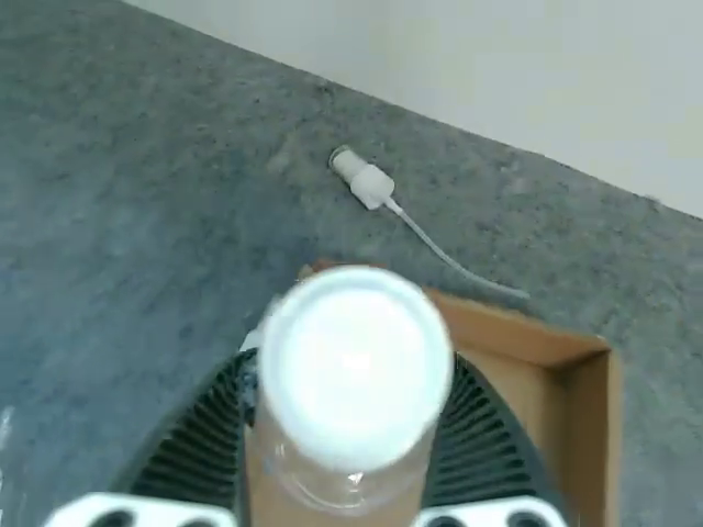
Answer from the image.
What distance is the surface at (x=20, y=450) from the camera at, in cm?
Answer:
about 24.4 cm
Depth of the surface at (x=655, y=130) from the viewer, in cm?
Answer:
about 28.1 cm
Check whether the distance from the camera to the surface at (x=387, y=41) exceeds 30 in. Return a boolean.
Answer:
false
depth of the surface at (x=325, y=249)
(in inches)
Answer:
about 11.7 in
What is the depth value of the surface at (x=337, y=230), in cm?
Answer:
about 30.4 cm
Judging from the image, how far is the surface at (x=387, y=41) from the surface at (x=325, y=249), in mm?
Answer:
about 138 mm
